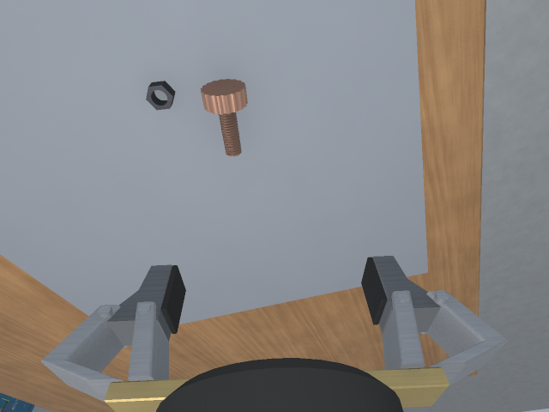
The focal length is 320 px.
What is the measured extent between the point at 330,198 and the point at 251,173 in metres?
0.075

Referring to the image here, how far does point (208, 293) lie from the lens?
376 millimetres

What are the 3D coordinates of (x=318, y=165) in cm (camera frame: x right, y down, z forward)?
(3.6, -3.3, 25.8)

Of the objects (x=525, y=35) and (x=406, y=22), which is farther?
(x=525, y=35)

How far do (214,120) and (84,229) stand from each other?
6.97 inches

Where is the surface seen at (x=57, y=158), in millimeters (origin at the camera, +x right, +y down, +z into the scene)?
(-172, -38, 250)

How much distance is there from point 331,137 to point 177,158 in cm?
12.3

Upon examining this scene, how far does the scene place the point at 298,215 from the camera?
295 mm

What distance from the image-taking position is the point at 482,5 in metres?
0.187

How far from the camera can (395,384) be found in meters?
0.101

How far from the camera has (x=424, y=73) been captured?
0.695ft

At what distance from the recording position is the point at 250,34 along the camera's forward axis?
0.637ft

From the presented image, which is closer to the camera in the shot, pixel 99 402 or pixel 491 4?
pixel 99 402

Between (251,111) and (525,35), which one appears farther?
(525,35)

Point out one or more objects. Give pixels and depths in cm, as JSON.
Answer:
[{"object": "nut", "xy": [157, 101], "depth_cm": 21.6}, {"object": "bolt", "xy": [226, 102], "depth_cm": 19.3}]

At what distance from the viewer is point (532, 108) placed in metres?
1.094

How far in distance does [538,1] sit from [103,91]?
3.913 ft

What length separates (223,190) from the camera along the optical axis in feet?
0.900
